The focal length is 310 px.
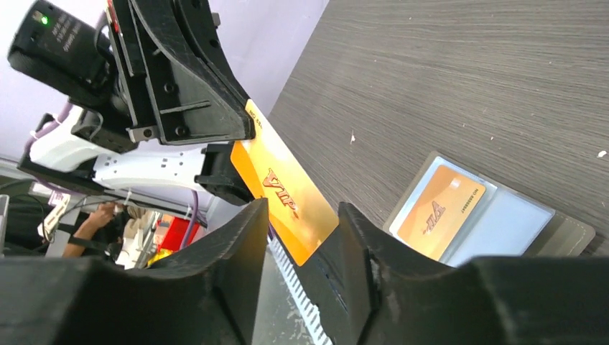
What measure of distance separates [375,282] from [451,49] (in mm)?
374

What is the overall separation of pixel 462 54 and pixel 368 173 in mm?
174

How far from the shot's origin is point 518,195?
0.25 m

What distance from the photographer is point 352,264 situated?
0.10m

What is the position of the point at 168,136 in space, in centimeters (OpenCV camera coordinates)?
(-9.5, -2.5, 21.3)

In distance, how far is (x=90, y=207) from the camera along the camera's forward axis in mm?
718

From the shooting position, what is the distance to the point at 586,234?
0.21 m

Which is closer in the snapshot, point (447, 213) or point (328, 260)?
point (447, 213)

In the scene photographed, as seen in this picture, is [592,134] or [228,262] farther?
[592,134]

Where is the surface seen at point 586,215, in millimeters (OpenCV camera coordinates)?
(199, 30, 219)

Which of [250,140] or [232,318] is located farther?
[250,140]

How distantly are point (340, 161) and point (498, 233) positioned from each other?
24.6cm

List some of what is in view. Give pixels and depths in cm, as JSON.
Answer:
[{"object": "table", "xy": [467, 72], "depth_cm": 33.4}, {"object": "glossy orange card", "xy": [284, 188], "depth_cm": 16.5}, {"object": "card holder", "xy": [575, 233], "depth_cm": 21.6}]

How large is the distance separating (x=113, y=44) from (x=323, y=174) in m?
0.33

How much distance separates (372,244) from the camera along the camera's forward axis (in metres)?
0.09

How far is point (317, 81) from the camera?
59.2 cm

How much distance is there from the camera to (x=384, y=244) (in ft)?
0.30

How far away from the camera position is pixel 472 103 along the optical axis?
31.7 cm
